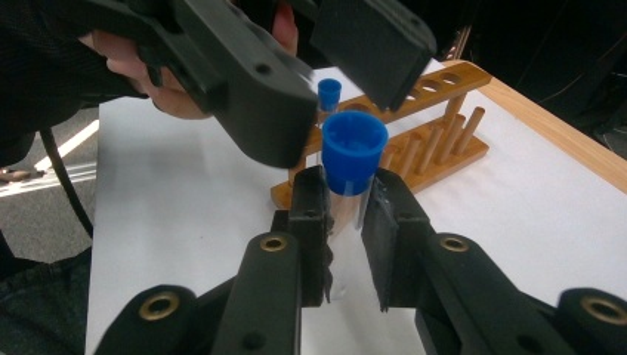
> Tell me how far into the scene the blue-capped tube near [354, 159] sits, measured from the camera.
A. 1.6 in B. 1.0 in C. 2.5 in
C
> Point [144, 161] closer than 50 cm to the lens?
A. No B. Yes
B
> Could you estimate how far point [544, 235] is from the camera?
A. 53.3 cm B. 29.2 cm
B
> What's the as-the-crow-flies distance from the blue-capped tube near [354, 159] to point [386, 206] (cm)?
2.1 cm.
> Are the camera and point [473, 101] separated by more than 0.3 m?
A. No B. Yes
B
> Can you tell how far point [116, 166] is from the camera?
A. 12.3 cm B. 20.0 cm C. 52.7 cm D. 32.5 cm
D
